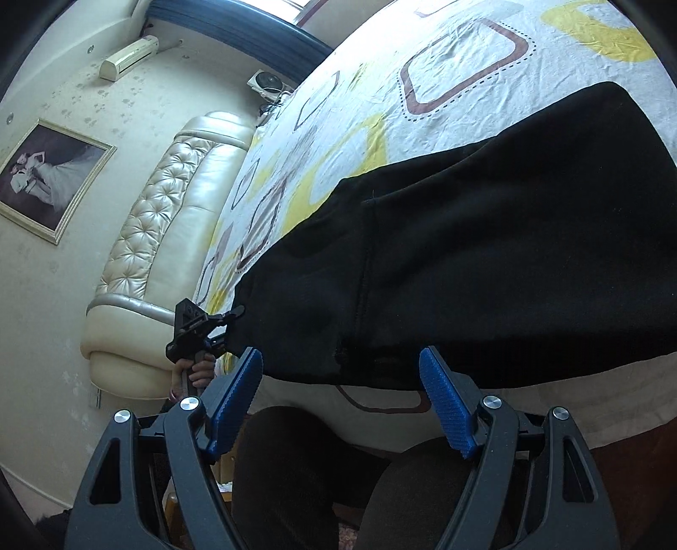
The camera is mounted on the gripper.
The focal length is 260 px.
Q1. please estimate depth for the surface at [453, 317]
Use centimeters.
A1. about 14.4 centimeters

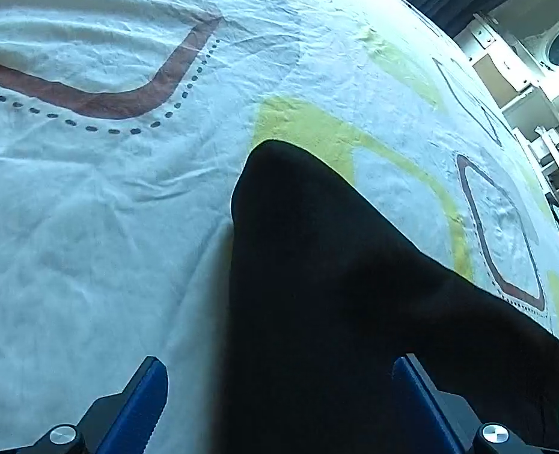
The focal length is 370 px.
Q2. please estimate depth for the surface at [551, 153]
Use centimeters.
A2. about 169.9 centimeters

